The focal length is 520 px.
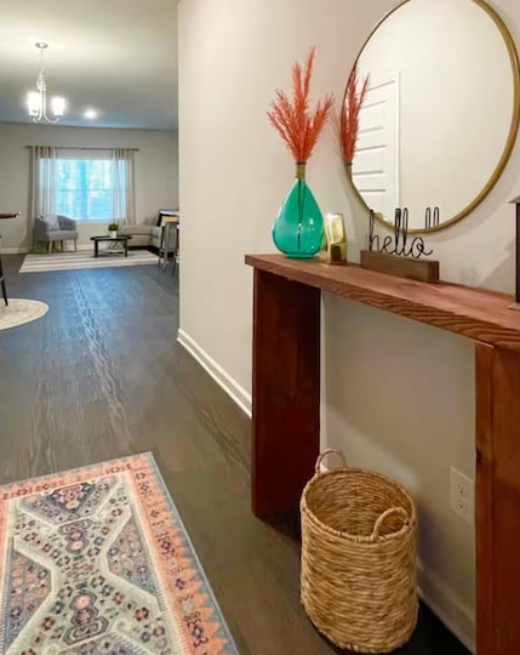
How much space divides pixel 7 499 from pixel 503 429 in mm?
1848

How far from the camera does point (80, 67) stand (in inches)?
221

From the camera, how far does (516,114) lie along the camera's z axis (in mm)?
1072

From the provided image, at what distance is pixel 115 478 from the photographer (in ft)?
7.18

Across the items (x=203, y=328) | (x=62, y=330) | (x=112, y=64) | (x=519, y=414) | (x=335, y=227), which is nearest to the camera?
(x=519, y=414)

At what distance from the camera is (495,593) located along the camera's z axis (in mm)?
948

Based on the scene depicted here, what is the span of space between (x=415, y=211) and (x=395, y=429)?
25.9 inches

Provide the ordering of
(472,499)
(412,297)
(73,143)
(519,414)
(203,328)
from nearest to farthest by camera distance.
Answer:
1. (519,414)
2. (412,297)
3. (472,499)
4. (203,328)
5. (73,143)

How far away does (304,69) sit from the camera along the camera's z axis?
1944 millimetres

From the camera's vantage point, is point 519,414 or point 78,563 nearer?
point 519,414

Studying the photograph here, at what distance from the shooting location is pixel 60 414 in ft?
9.24

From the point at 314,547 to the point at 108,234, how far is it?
10.2 m

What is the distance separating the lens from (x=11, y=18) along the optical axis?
4074 millimetres

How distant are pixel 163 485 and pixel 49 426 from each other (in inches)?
34.0

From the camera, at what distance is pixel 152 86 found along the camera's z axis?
21.3 ft

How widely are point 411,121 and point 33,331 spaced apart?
3858 mm

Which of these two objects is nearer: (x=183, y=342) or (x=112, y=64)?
(x=183, y=342)

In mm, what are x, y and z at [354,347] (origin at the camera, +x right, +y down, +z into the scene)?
(326, 65, 1779)

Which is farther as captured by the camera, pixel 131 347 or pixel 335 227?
pixel 131 347

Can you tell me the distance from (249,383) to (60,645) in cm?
150

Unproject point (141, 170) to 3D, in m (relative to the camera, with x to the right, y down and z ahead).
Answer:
(-2.47, -3.31, 10.83)

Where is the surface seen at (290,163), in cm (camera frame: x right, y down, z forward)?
(13, -70, 216)

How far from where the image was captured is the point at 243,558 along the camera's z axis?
172cm
